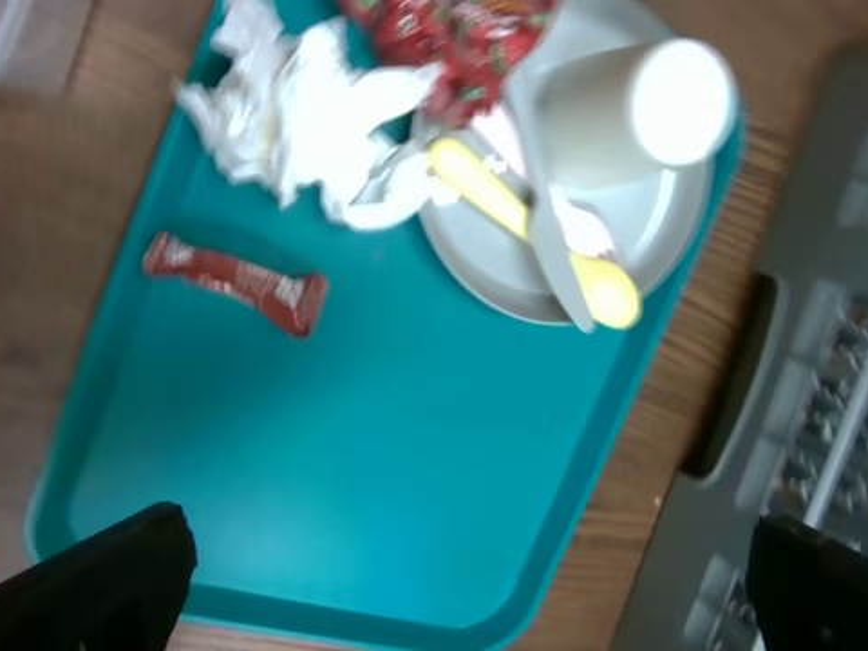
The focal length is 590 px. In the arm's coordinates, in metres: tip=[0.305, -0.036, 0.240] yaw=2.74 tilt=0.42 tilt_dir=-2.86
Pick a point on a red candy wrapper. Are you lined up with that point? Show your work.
Red candy wrapper: at (286, 299)
Going straight down, the gripper lands at: (324, 304)
Offset right in the image ~ -0.020 m
Offset up in the image ~ 0.006 m
Image right, in the arm's axes = (cos(yaw), sin(yaw)) = (cos(2.74), sin(2.74)) = (-0.920, 0.391)
Image up, in the arm's axes = (-sin(yaw), cos(yaw)) = (-0.391, -0.920)
Move = offset right * image right + offset up * image up = -0.020 * (-0.920, 0.391) + 0.006 * (-0.391, -0.920) = (0.016, -0.013) m
Goal = tip + move = (0.305, -0.036) + (0.016, -0.013) = (0.321, -0.049) m
Distance to move = sqrt(0.016**2 + (-0.013)**2) = 0.021 m
Lined up (within 0.02 m)? 0.021 >= 0.02, so no
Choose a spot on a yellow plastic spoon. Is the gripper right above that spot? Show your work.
Yellow plastic spoon: at (456, 163)
Going straight down, the gripper lands at: (324, 304)
Offset right in the image ~ 0.070 m
Offset up in the image ~ 0.075 m
Image right, in the arm's axes = (cos(yaw), sin(yaw)) = (cos(2.74), sin(2.74)) = (-0.920, 0.391)
Image up, in the arm's axes = (-sin(yaw), cos(yaw)) = (-0.391, -0.920)
Move = offset right * image right + offset up * image up = 0.070 * (-0.920, 0.391) + 0.075 * (-0.391, -0.920) = (-0.094, -0.042) m
Goal = tip + move = (0.305, -0.036) + (-0.094, -0.042) = (0.211, -0.078) m
Distance to move = sqrt((-0.094)**2 + (-0.042)**2) = 0.103 m
Lined up (within 0.02 m)? 0.103 >= 0.02, so no
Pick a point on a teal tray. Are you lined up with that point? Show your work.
Teal tray: at (375, 452)
Going straight down, the gripper lands at: (324, 304)
Offset right in the image ~ 0.026 m
Offset up in the image ~ -0.091 m
Image right, in the arm's axes = (cos(yaw), sin(yaw)) = (cos(2.74), sin(2.74)) = (-0.920, 0.391)
Image up, in the arm's axes = (-sin(yaw), cos(yaw)) = (-0.391, -0.920)
Move = offset right * image right + offset up * image up = 0.026 * (-0.920, 0.391) + (-0.091) * (-0.391, -0.920) = (0.012, 0.094) m
Goal = tip + move = (0.305, -0.036) + (0.012, 0.094) = (0.317, 0.058) m
Distance to move = sqrt(0.012**2 + 0.094**2) = 0.095 m
Lined up (within 0.02 m)? 0.095 >= 0.02, so no
